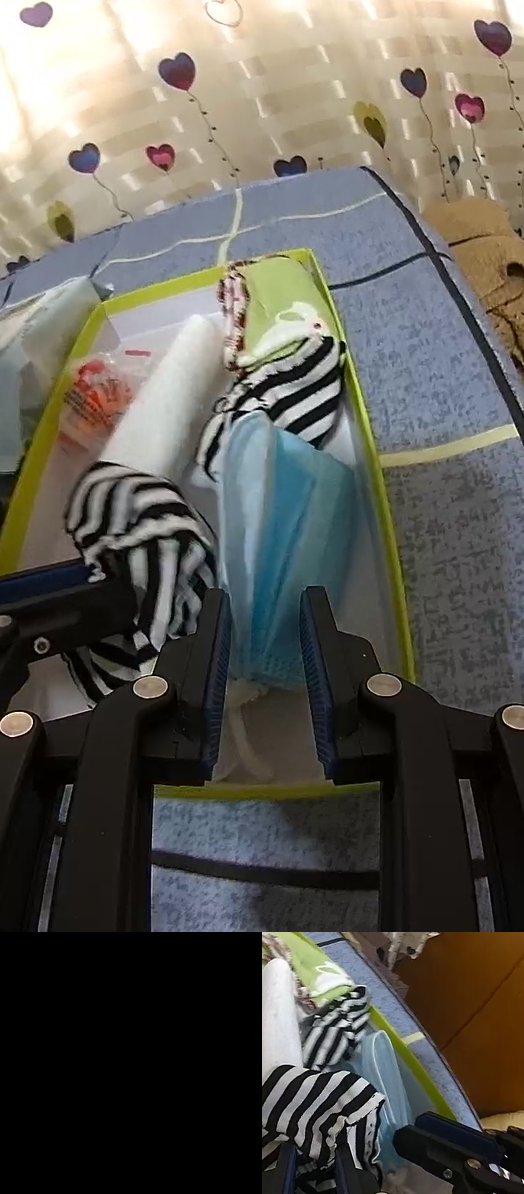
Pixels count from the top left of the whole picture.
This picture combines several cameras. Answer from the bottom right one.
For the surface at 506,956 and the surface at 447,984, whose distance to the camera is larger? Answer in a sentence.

That would be the surface at 447,984.

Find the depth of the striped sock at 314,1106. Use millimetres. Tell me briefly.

Somewhere near 112 millimetres.

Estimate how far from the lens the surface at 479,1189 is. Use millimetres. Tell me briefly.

97 millimetres, roughly.

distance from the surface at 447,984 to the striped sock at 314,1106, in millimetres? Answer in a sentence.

It comes to 918 millimetres.

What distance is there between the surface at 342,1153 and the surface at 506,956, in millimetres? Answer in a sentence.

That's roughly 878 millimetres.

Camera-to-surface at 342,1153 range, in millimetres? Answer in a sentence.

I'd estimate 102 millimetres.

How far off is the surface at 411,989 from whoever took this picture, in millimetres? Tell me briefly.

Estimated at 1039 millimetres.

